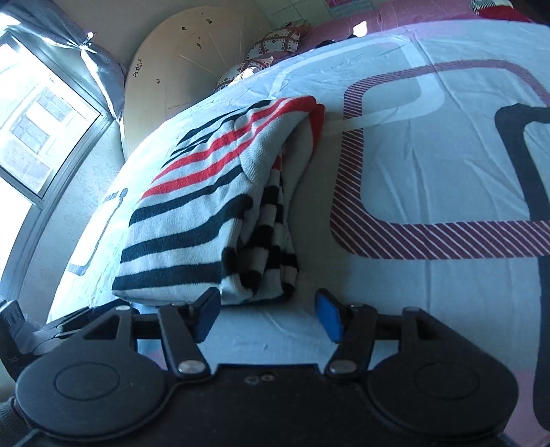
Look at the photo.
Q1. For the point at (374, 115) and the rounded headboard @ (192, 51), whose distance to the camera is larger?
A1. the rounded headboard @ (192, 51)

